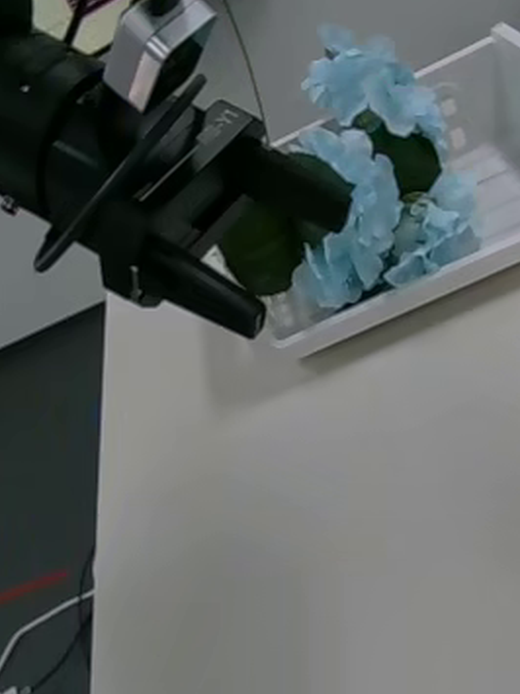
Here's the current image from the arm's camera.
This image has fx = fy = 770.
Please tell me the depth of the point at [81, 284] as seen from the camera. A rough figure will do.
approximately 2.7 metres
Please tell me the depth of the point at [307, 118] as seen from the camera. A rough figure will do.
approximately 2.4 metres
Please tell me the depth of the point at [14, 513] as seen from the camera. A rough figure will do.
approximately 2.1 metres
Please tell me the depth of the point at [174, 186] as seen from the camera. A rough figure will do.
approximately 0.4 metres
